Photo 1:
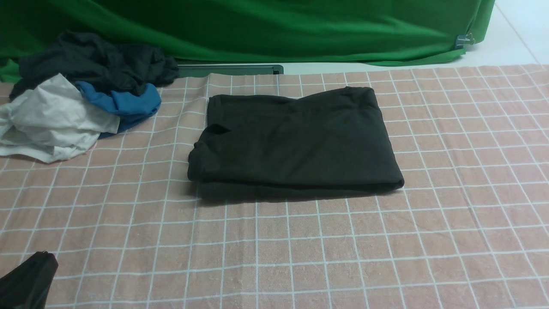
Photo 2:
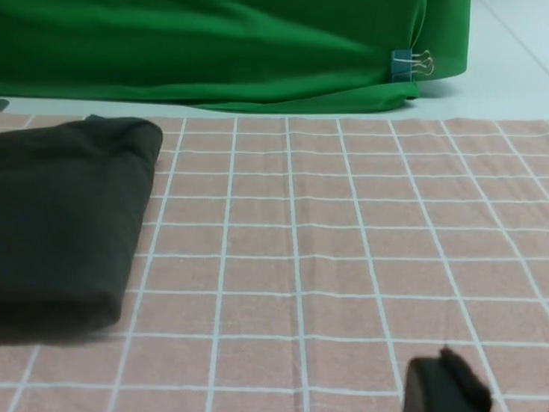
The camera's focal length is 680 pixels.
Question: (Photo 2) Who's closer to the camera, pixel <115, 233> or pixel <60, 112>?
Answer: pixel <115, 233>

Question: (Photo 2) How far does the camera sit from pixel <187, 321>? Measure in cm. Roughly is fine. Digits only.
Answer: 39

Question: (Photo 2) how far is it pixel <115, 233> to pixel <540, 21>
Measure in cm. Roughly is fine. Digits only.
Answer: 77

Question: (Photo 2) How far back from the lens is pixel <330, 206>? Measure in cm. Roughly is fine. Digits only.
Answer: 51

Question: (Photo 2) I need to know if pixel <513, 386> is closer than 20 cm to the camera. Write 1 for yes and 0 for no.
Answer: 0

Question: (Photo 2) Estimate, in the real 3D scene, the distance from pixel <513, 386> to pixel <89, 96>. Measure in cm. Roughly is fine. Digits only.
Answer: 49

